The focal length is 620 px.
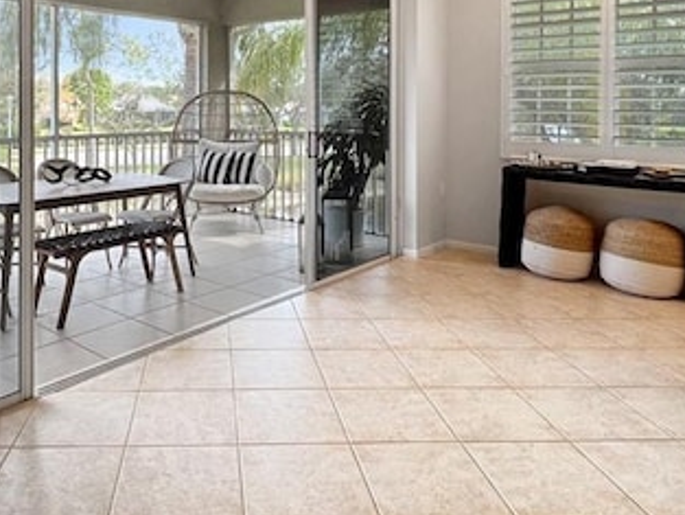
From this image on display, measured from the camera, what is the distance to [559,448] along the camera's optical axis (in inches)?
96.4

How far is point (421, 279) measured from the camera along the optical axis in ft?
14.9

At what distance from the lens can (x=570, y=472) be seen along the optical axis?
230 cm

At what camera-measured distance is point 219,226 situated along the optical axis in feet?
20.8

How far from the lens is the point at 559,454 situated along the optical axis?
7.89 ft

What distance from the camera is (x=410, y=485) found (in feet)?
7.03

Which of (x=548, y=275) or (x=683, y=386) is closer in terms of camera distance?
(x=683, y=386)

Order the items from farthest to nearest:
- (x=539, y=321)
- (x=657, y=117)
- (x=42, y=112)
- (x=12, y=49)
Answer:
(x=42, y=112) → (x=657, y=117) → (x=539, y=321) → (x=12, y=49)

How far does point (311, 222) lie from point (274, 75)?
11.0ft

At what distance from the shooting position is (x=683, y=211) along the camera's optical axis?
4.59 m

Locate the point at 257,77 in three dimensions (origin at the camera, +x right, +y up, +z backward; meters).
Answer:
(-1.02, 2.13, -7.02)

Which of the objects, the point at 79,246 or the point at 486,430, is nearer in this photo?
the point at 486,430

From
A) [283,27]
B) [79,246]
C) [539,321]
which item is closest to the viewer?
[79,246]

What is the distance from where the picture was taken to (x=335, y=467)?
7.21 feet

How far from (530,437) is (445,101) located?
3329 mm

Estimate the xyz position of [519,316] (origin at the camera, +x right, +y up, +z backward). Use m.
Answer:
(0.97, -0.30, -3.88)

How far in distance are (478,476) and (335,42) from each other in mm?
2914

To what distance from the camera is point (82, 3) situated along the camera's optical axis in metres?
5.77

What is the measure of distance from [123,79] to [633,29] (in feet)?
15.6

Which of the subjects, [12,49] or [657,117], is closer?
[12,49]

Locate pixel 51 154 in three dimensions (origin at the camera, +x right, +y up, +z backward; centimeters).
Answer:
(-295, 104, -580)

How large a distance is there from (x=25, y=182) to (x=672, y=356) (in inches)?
122

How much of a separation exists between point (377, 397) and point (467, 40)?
342cm
